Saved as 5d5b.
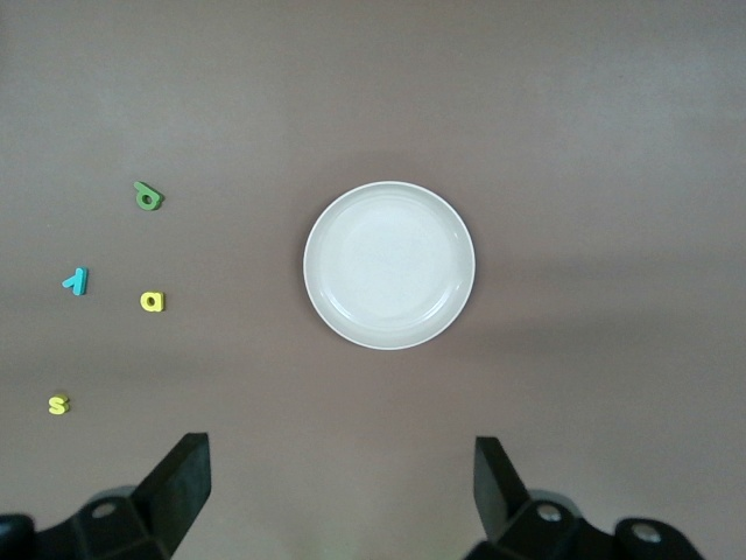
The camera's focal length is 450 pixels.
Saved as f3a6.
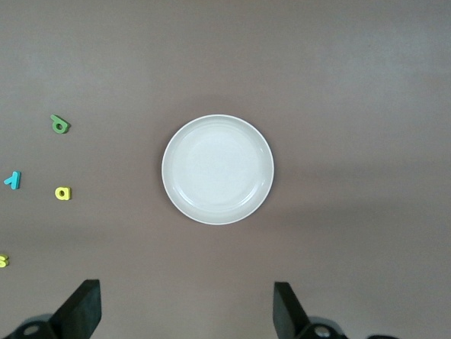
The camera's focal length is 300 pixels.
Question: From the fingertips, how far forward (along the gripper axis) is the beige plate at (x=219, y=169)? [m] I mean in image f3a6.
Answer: Counting only the direction the gripper points, the beige plate at (x=219, y=169) is ahead of the jaw tips by 0.386 m.

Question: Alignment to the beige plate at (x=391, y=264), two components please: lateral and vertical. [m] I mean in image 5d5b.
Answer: Aiming the tool tip at the beige plate at (x=391, y=264) without moving forward requires 0.033 m right and 0.036 m up.

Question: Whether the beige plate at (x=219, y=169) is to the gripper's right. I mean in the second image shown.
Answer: yep

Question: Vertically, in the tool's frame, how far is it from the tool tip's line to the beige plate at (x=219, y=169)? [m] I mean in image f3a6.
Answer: Seen from the wrist camera, the beige plate at (x=219, y=169) sits off the gripper axis vertically, at 0.036 m up.

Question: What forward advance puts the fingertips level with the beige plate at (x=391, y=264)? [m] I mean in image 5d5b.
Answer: Looking down the gripper's axis, the fingertips are behind the beige plate at (x=391, y=264) by 0.386 m.

